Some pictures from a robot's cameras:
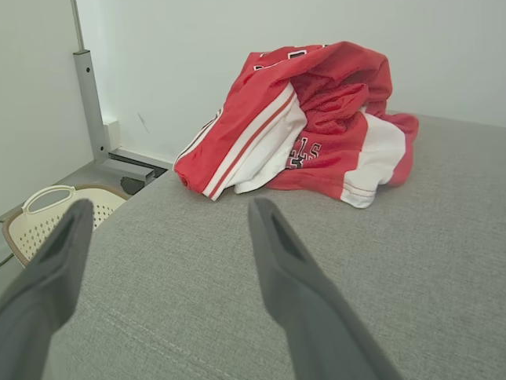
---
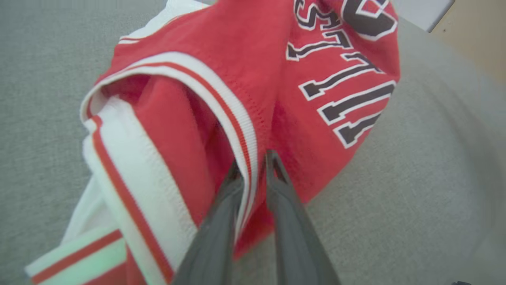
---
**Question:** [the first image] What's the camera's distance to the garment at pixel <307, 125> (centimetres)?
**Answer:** around 41.6 cm

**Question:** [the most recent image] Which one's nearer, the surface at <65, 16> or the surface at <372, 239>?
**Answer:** the surface at <372, 239>

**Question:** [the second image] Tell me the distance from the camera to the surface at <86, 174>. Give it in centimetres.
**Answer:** around 10.1 cm

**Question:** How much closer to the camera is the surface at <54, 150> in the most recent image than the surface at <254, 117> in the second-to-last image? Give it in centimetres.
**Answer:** 26.9 cm

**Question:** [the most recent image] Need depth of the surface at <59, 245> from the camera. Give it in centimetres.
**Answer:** around 8.5 cm

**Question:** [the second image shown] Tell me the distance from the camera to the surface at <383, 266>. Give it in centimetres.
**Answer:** around 11.9 cm

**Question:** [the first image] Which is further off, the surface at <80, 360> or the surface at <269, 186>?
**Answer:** the surface at <269, 186>

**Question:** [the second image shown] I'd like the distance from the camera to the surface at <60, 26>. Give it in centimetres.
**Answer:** around 16.2 cm

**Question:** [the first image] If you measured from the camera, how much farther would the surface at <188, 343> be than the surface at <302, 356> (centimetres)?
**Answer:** around 18.8 cm

